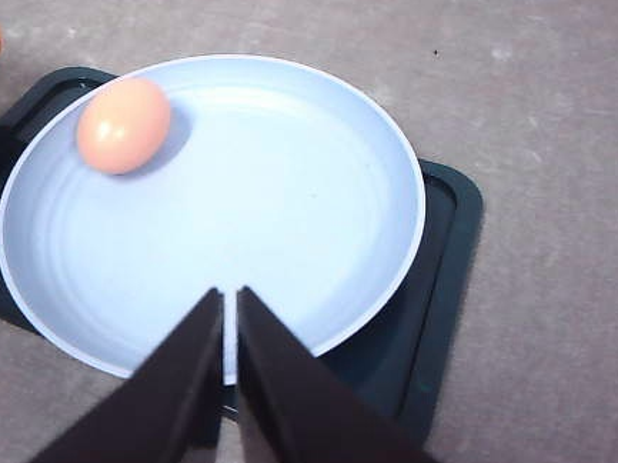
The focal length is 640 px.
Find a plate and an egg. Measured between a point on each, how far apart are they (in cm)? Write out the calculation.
Plate: pixel (280, 189), depth: about 33.0 cm
Egg: pixel (122, 130), depth: about 32.1 cm
Difference across the image: about 8.5 cm
Depth difference = 33.0 - 32.1 = 0.9 cm
Distance = sqrt(difference across the image^2 + depth difference^2) = sqrt(8.5^2 + 0.9^2) = 8.5 cm
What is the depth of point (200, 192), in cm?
33.3
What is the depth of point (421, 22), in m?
0.441
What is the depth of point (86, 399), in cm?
26.8
